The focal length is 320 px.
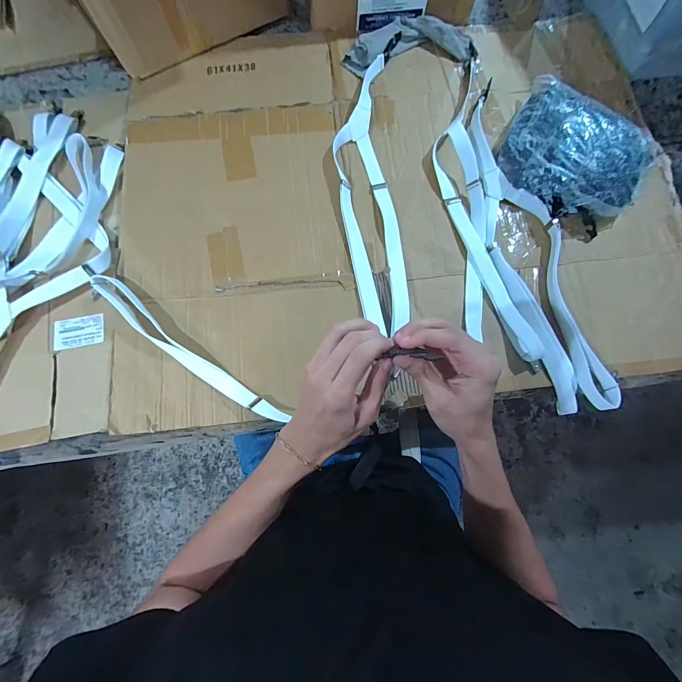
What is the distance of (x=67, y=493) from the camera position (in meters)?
1.159

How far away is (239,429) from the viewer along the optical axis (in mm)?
507

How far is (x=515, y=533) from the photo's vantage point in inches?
12.93

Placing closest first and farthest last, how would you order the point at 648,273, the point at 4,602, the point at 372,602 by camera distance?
the point at 372,602 < the point at 648,273 < the point at 4,602

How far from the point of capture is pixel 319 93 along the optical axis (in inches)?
24.51

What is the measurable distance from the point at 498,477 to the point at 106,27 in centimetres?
92.5

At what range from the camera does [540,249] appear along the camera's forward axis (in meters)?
0.557

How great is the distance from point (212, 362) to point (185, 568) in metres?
0.272

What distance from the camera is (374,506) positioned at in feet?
1.488

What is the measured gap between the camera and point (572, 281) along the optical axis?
1.825 ft

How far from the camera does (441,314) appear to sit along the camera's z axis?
1.740ft

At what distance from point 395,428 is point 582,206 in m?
0.508

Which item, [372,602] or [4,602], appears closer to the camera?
[372,602]

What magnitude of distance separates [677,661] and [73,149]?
222.0 centimetres

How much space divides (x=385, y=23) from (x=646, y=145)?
1.781 ft

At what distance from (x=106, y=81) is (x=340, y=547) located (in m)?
0.977

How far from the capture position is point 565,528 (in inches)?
47.38

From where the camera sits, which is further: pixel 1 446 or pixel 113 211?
pixel 113 211

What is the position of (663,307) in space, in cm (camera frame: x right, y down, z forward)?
(53.8, -5.6, 53.4)

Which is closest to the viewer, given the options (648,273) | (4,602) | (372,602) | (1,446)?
(372,602)

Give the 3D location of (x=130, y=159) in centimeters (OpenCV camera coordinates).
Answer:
(-38.3, -33.0, 58.2)

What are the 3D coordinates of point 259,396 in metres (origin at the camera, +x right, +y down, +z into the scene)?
(-0.125, 0.084, 0.492)

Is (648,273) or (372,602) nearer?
(372,602)
